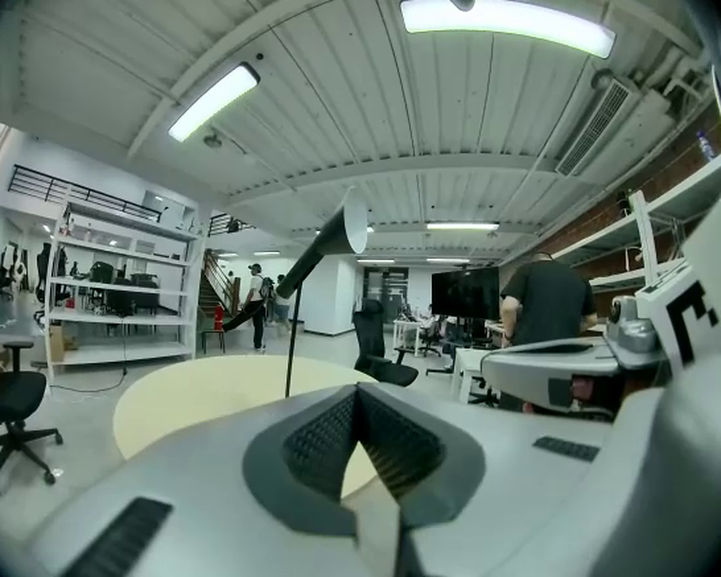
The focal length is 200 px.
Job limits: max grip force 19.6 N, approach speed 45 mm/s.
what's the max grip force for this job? 19.6 N
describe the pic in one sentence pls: A wide-angle view from a robot gripper shows a bright, white-ceilinged workshop or office with a round pale table, a black cone-shaped object on a thin stand, white shelving, office chairs and a few people.
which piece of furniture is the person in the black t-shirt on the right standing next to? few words a white table
At what distance from the camera does the point at (274, 233) appear? 15.4 ft
I want the depth gap: how far behind the point at (244, 390) is the point at (468, 304)? 7.0 ft
From where this photo was taken, how far away is the spot seen at (318, 251)? 1.6 ft
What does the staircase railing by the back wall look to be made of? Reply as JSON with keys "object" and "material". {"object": "staircase railing", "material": "metal"}
Calculate the distance from the point at (305, 362) to the spot seen at (318, 251). 2.9 ft
